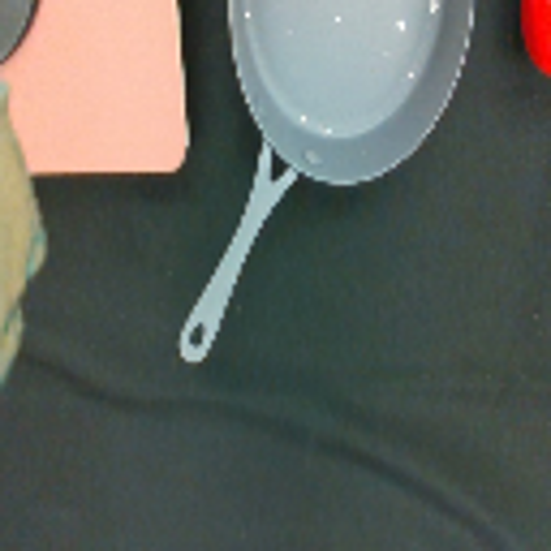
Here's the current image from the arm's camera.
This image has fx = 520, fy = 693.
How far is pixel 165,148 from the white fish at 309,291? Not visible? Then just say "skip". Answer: skip
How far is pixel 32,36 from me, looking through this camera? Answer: 10.5 inches
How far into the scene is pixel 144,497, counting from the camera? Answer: 14.5 inches
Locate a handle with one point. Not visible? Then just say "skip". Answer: 234,256
